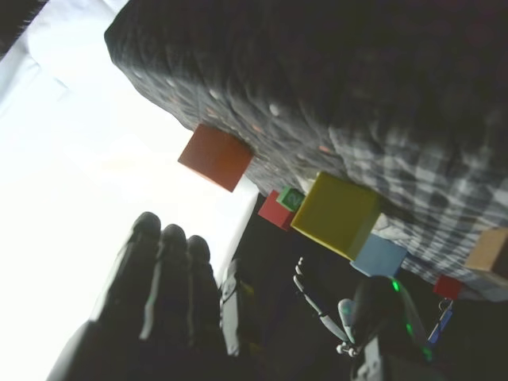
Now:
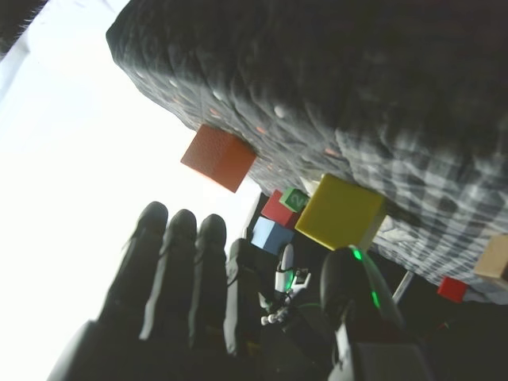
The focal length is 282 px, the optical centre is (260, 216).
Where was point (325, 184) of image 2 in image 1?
[320, 182]
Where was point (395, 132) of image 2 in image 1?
[386, 128]
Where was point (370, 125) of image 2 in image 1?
[361, 121]
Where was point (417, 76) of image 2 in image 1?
[407, 73]
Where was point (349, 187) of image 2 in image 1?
[343, 185]
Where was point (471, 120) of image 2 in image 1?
[458, 115]
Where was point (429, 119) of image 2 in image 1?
[418, 115]
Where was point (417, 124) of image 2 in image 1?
[406, 120]
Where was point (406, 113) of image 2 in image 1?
[396, 109]
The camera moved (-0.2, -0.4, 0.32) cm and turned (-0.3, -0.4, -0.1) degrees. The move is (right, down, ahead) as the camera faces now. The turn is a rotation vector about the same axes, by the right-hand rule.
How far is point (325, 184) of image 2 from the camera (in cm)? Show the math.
Match in image 1: (320, 182)
Lens distortion: small
Corrected for the turn = (320, 182) rotated by (0.3, 0.4, 0.1) degrees = (322, 181)
Disparity in x = 322 − 325 = -3 px, too small to triangulate
Estimated depth ≈ 25.3 cm
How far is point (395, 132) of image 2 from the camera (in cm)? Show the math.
Match in image 1: (386, 128)
Lens distortion: too large to triangulate
Estimated depth ≈ 13.6 cm
